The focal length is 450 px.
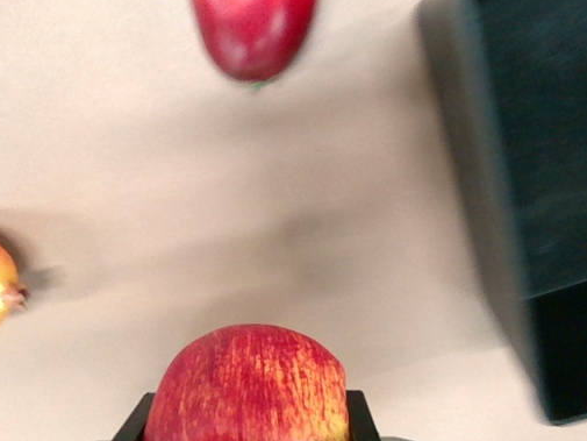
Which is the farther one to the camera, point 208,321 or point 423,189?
point 208,321

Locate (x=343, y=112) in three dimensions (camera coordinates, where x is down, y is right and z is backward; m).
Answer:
(-0.065, 0.030, -0.277)

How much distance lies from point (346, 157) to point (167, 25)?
0.13 meters

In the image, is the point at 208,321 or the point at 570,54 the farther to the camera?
the point at 208,321

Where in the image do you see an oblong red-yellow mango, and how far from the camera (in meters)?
(252,12), 0.206 meters

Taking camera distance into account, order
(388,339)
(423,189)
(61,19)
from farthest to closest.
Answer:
(388,339), (423,189), (61,19)

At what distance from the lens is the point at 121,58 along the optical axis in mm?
260

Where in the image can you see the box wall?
(489, 191)

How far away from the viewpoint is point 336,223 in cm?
30.6

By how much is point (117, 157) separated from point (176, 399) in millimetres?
190

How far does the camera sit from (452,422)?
386 millimetres

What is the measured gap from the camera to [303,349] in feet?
0.50

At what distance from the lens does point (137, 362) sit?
1.149 ft

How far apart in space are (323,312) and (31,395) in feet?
0.83

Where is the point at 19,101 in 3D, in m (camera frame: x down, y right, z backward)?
(-0.071, -0.164, -0.268)

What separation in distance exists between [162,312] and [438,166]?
0.723 feet

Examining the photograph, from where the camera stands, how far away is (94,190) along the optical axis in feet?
0.95

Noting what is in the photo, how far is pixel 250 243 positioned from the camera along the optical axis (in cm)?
31.0

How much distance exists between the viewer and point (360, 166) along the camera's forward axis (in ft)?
0.95
